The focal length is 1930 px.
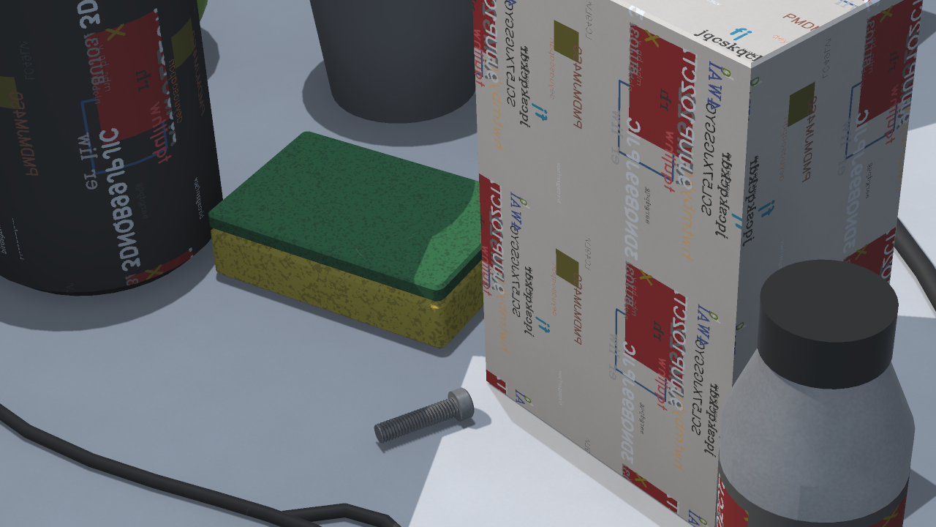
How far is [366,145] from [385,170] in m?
0.061

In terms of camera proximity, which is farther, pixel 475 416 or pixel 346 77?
pixel 346 77

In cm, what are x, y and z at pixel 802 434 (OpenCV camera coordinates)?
(7.4, 3.8, 42.5)

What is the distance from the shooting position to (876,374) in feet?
1.383

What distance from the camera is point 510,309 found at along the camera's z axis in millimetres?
555

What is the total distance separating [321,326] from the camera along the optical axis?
1.995 ft

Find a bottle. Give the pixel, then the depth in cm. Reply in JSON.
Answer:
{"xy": [817, 407], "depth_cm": 42.3}

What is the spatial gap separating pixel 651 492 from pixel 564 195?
9.0 centimetres

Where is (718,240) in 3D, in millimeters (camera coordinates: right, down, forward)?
(61, -6, 470)

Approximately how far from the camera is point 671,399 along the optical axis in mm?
512

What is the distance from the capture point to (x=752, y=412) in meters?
0.433

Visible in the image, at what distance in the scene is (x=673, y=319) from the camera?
49.7 centimetres

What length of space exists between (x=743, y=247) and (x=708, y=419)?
0.059 m

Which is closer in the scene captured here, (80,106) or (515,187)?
(515,187)

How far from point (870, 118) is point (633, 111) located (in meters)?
0.059

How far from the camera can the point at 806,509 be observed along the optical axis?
0.432 meters

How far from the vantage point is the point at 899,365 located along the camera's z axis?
0.583m

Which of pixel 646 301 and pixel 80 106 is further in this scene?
pixel 80 106
